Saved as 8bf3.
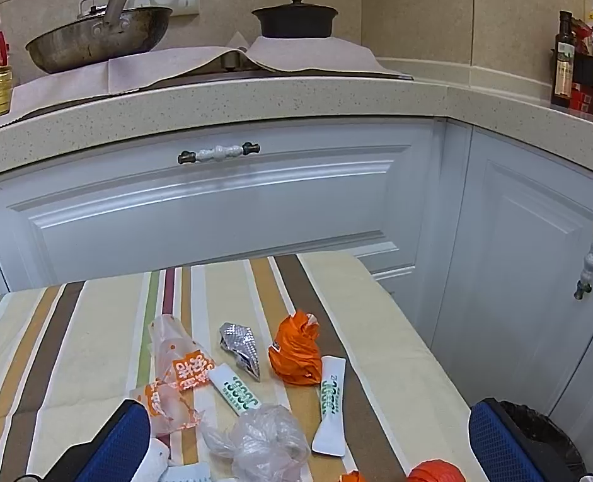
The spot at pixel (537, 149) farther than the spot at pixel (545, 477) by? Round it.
43 cm.
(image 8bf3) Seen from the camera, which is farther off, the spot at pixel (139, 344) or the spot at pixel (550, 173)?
The spot at pixel (550, 173).
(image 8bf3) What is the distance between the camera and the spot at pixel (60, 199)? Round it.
50 cm.
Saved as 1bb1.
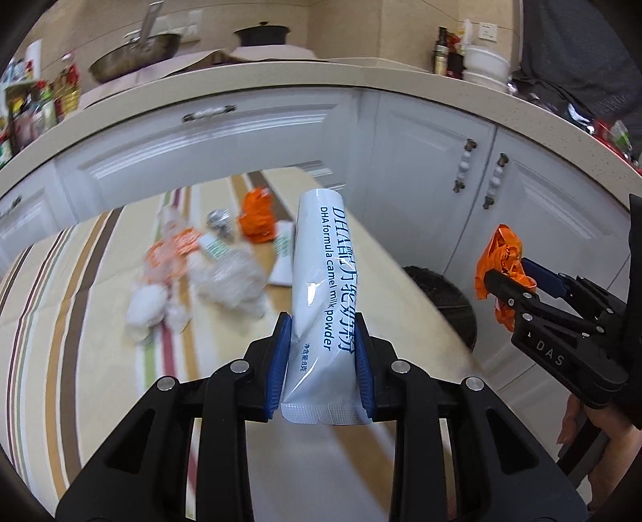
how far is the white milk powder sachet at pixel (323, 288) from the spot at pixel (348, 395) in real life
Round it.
5 cm.
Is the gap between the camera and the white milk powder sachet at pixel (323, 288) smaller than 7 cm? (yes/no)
No.
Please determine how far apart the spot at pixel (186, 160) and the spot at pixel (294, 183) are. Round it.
29 cm.
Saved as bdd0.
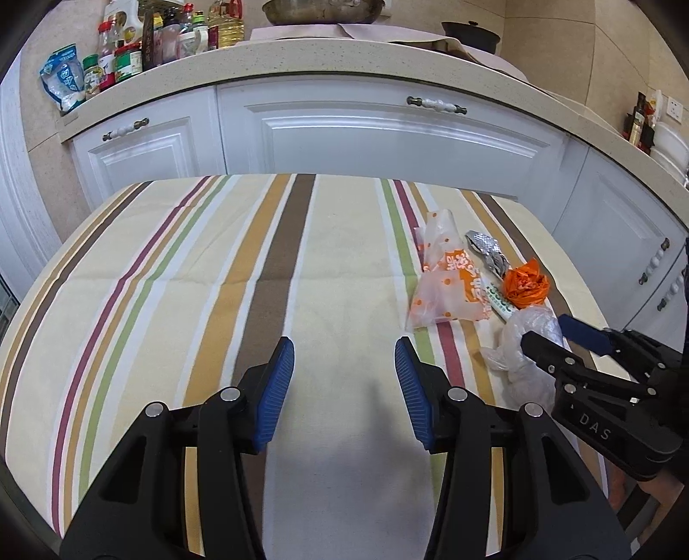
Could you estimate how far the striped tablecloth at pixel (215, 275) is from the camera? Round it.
22 cm.
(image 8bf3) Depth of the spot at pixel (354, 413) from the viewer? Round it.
27 cm.
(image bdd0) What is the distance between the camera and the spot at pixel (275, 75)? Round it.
33 cm.
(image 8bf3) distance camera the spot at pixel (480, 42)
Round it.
69 cm.
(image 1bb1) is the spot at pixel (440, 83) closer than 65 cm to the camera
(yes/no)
Yes.
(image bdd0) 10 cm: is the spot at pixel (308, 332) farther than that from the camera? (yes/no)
Yes.
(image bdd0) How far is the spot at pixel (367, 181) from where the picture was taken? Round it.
37 cm.
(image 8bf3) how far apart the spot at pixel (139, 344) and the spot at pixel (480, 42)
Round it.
83 cm.
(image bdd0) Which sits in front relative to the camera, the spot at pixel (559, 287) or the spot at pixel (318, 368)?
The spot at pixel (318, 368).
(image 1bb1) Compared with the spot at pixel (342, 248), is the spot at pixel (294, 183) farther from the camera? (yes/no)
Yes.
